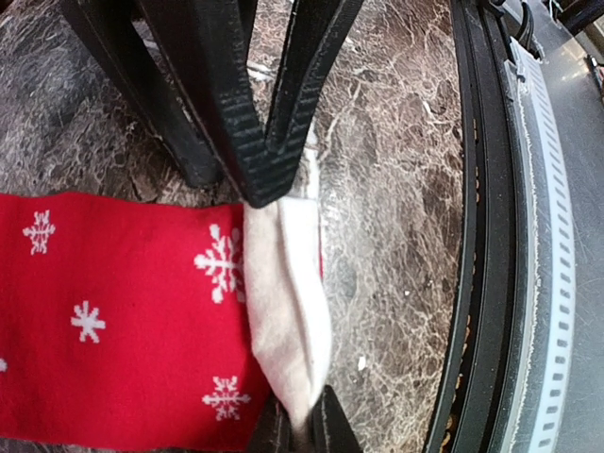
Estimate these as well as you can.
Which is nearer to us in this shot, the point at (82, 87) or the point at (135, 60)?
the point at (135, 60)

Say whether the point at (209, 399) sits closer to the lens than the point at (423, 290) does.
yes

Which sits further from the lens, the point at (271, 309) or the point at (386, 96)?
the point at (386, 96)

Looking at this photo, what's the depth of the point at (300, 186)? Answer in mm. A rough figure will do. Write numbers in words.
one hundred twenty-one millimetres

So how far is the point at (300, 186) from the point at (82, 87)? Answer in mm. A rough figure will do. Write numbers in words.
ninety-eight millimetres

The point at (386, 96) is how far from the point at (423, 290)? Answer in mm. A rough figure will do. Write numbers in words.
ninety-five millimetres

Measure how far the point at (271, 309) and the point at (135, 60) are from each other. Answer in mm. A rough figure will do. Write numbers in words.
seventy-nine millimetres

